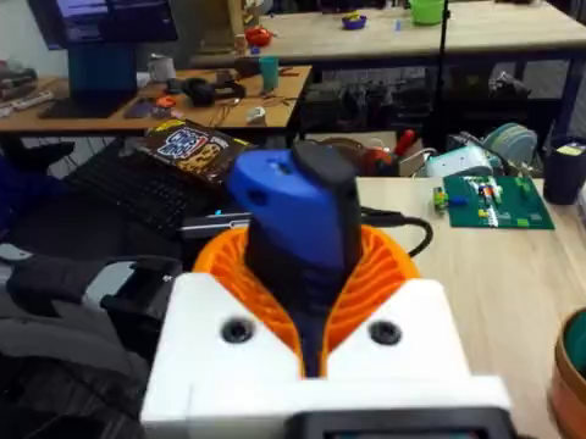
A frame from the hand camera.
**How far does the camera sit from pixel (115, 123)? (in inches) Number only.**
62.2

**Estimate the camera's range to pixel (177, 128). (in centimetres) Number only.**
105.4

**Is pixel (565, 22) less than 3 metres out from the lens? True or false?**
True

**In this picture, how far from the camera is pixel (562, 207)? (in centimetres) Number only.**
74.6

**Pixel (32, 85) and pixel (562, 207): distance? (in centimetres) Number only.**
220.7

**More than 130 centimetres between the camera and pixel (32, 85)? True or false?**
True

